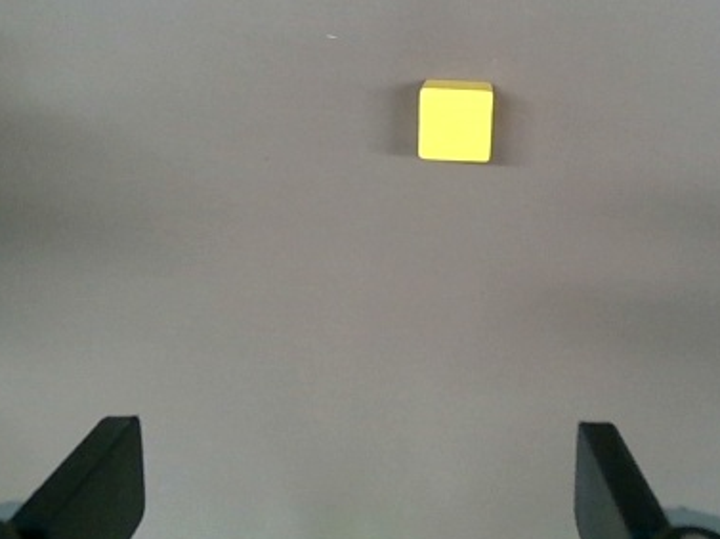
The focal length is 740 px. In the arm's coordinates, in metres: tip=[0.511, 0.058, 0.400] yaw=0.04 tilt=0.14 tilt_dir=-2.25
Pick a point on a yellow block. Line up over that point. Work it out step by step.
Yellow block: pixel (455, 109)
Where the gripper would land: (442, 140)
Offset right in the image: about 0.009 m
Offset up in the image: about 0.022 m
Image right, in the arm's axes = (cos(yaw), sin(yaw)) = (cos(0.04), sin(0.04)) = (0.999, 0.040)
Image up, in the arm's axes = (-sin(yaw), cos(yaw)) = (-0.040, 0.999)
Move = offset right * image right + offset up * image up = 0.009 * (0.999, 0.040) + 0.022 * (-0.040, 0.999) = (0.008, 0.022) m
Goal = tip + move = (0.511, 0.058) + (0.008, 0.022) = (0.519, 0.080) m
Distance to move = sqrt(0.008^2 + 0.022^2) = 0.023 m
Lined up before moving (within 0.02 m)? 0.023 >= 0.02, so no
